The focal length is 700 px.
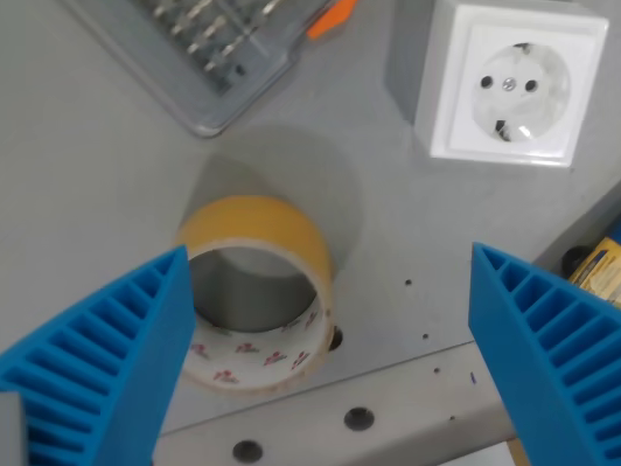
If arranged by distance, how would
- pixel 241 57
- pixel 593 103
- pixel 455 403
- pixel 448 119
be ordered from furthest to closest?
pixel 455 403, pixel 593 103, pixel 241 57, pixel 448 119

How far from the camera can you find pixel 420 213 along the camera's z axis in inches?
14.25

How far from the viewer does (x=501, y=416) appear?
1.368 feet

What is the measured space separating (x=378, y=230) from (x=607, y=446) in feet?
0.892

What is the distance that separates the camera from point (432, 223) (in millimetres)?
364

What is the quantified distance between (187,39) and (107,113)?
57 mm

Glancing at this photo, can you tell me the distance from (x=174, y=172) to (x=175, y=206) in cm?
1.8

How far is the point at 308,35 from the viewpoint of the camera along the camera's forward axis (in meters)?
0.307

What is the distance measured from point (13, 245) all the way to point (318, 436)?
0.663 ft

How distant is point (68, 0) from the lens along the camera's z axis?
305 millimetres

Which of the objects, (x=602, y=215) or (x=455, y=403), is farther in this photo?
(x=455, y=403)

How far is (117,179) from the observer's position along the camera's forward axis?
352 mm

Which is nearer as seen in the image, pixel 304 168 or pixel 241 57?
pixel 241 57

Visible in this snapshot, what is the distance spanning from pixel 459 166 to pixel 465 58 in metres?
0.081

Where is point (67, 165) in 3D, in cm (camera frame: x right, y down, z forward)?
(-11.8, -3.3, 34.8)

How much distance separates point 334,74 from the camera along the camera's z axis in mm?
332

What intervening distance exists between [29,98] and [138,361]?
0.837 ft

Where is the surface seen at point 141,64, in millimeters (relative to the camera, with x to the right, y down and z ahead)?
(-74, -74, 316)

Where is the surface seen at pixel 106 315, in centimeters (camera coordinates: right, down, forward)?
(-3.5, 1.4, 12.3)

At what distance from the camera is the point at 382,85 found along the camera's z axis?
335 millimetres

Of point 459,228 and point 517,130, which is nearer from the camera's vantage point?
point 517,130

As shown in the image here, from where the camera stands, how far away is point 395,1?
12.56 inches

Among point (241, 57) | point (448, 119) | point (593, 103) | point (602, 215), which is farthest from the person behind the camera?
point (602, 215)
